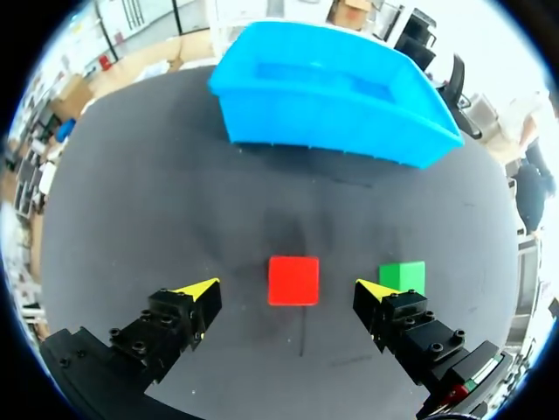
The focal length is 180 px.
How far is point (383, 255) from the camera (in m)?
0.145
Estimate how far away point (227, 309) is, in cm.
12.0
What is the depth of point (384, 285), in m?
0.130
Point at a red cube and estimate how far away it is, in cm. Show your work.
Location: (294, 281)
Edges: (267, 281), (319, 281)
Size in the image = 319 - 267 = 52 px
Physical size ≈ 3.1 cm
Distance = focal length × physical size / size in the image = 180 × 3.1 / 52 = 10.7 cm
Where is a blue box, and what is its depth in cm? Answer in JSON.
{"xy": [329, 92], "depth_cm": 9.6}
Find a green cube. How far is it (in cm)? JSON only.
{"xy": [402, 277], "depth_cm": 11.2}
